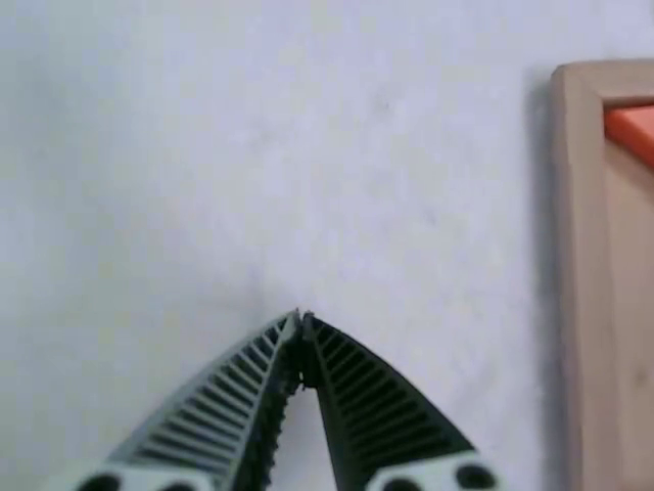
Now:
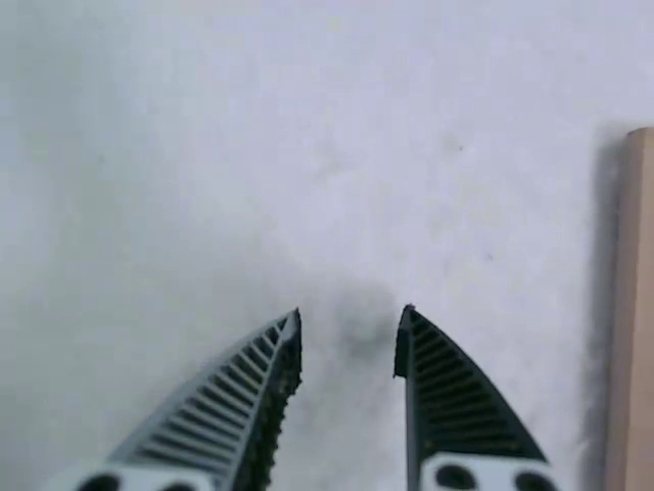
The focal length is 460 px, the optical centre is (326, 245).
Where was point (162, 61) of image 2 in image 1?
[91, 54]
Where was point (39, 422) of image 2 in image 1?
[3, 420]
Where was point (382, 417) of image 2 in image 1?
hidden
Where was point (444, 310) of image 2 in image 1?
[388, 269]
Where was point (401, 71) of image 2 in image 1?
[323, 37]
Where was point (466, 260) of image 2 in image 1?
[405, 217]
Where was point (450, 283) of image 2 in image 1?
[391, 242]
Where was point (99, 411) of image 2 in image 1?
[59, 404]
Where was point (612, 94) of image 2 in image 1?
[534, 37]
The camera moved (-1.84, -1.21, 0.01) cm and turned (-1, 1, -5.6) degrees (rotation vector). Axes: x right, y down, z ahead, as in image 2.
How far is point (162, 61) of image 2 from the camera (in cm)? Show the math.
In image 1: (91, 54)
Lens distortion: small
With the camera's turn undone = (91, 54) rotated by (1, -1, 5.6) degrees = (99, 20)
Disparity in x = 99 − 162 = -63 px
Pixels from centre = 99 − 326 = -227 px
Depth = (focal length × move right − pixels from centre × move ahead) ÷ disparity = (460 × (-1.84) − (-227) × 0.01) ÷ (-63) = (-846.4 − (-2.27)) ÷ (-63) = -844.13 ÷ (-63) = 13.4 cm
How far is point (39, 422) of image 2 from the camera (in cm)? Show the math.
In image 1: (3, 420)
Lens distortion: small
With the camera's turn undone = (3, 420) rotated by (1, -1, 5.6) degrees = (-23, 380)
Disparity in x = -23 − 39 = -62 px
Pixels from centre = -23 − 326 = -349 px
Depth = (focal length × move right − pixels from centre × move ahead) ÷ disparity = (460 × (-1.84) − (-349) × 0.01) ÷ (-62) = (-846.4 − (-3.49)) ÷ (-62) = -842.91 ÷ (-62) = 13.6 cm
